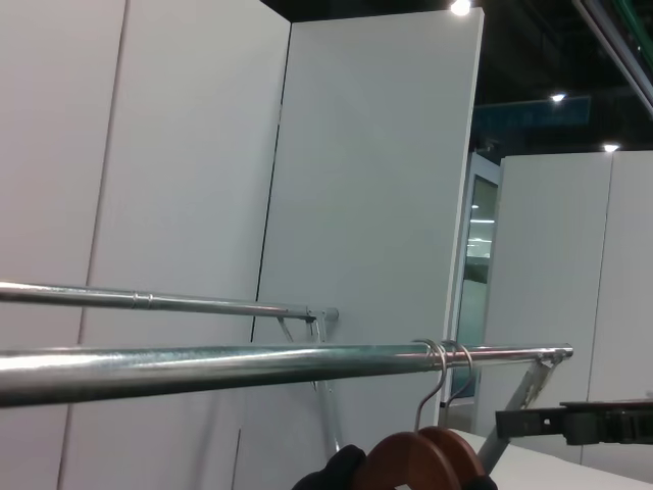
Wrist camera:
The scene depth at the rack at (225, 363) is 36 centimeters.
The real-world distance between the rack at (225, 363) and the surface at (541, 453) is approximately 207 centimeters.
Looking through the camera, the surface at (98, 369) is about 29 centimeters away.
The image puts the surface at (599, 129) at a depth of 502 centimeters.
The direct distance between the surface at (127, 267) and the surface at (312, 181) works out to 43 centimeters.
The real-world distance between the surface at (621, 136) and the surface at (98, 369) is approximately 534 centimeters.
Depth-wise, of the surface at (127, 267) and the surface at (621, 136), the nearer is the surface at (127, 267).
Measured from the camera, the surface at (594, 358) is 213 centimeters away.
